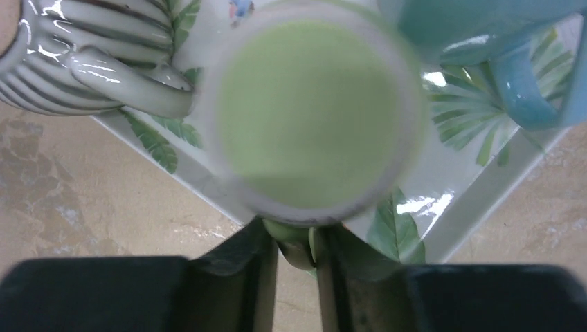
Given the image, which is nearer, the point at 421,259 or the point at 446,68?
the point at 446,68

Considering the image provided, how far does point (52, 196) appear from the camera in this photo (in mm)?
241

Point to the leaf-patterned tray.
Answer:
(484, 200)

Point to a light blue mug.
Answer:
(484, 34)

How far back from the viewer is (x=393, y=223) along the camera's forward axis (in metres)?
0.179

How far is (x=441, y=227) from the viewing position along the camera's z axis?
0.171 metres

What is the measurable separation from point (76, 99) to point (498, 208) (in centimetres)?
22.9

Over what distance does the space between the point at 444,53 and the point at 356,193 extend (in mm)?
101

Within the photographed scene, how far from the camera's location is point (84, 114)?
0.164m

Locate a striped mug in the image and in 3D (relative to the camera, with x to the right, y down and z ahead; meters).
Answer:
(90, 48), at (-0.092, -0.053, 0.130)

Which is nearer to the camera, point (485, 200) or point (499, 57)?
point (499, 57)

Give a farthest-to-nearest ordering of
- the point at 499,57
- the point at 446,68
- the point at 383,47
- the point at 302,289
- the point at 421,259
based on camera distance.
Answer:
1. the point at 302,289
2. the point at 421,259
3. the point at 446,68
4. the point at 499,57
5. the point at 383,47

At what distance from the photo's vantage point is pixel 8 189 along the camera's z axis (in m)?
0.250

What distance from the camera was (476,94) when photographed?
0.508 feet

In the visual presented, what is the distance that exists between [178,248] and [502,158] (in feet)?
0.711

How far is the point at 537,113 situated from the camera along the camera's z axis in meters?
0.121

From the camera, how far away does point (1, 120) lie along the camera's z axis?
238mm

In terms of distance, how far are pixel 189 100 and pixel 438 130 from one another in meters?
0.137

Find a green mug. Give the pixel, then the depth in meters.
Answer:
[315,114], 0.077 meters

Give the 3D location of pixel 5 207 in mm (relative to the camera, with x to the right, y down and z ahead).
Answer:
(-252, 32, 255)

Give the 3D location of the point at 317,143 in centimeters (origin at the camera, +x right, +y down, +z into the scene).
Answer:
(0.5, -0.7, 7.8)
